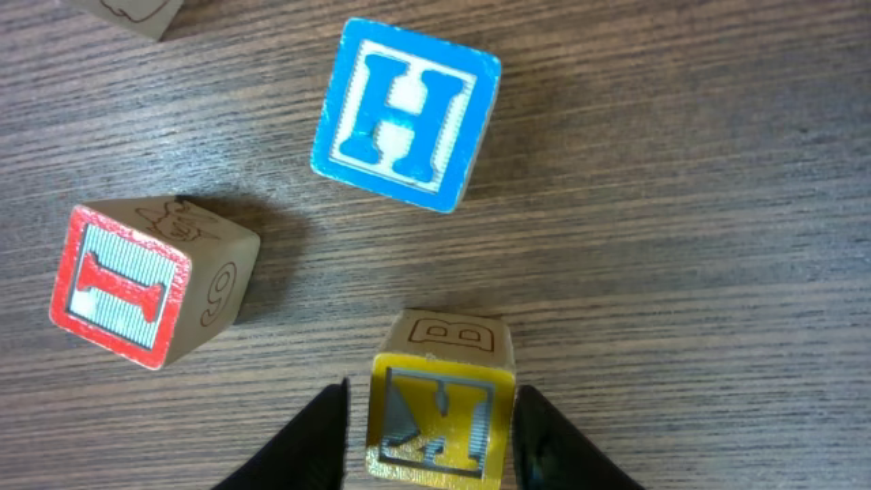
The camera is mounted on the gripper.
open gripper how much for the blue cube at (413, 90)? A rough figure will do. Tell me briefly. Answer: 3 cm, roughly.
